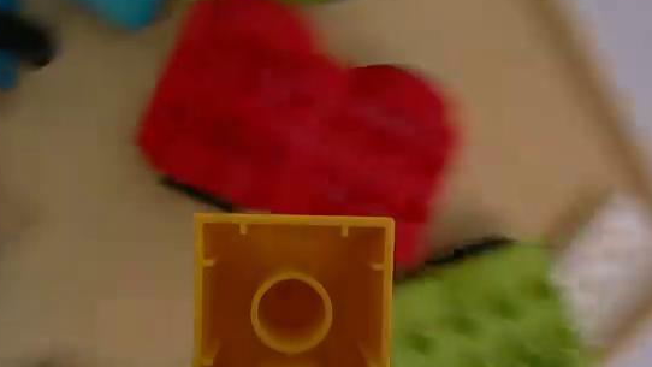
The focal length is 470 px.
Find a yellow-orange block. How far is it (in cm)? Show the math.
Pixel: (290, 361)
Edges: (194, 362), (388, 366)
Apparent span = √((388 − 194)² + (366 − 362)²) = 194 px
Real span ≈ 3.3 cm
Distance = focal length × real span ÷ apparent span = 470 × 3.3 ÷ 194 = 8.0 cm
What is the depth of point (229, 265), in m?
0.084
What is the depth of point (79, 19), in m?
0.149
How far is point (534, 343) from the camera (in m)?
0.146
